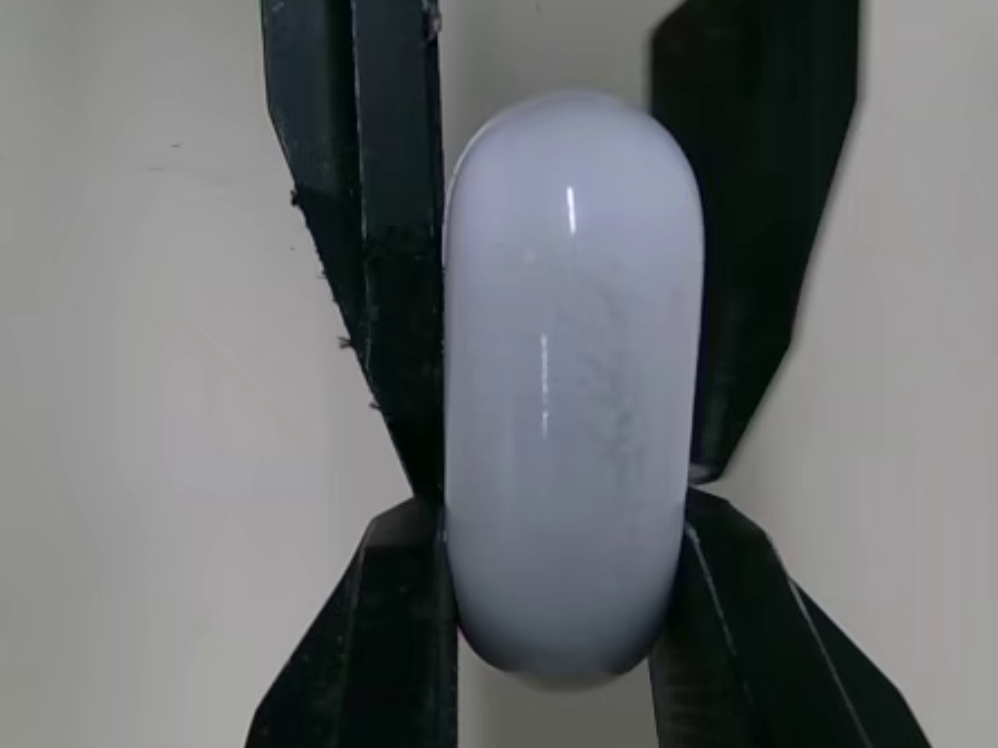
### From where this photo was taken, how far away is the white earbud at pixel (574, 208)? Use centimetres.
About 6.8 cm.

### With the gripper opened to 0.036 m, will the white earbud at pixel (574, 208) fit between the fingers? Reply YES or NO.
YES

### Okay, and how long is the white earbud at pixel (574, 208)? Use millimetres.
It's 50 mm long.

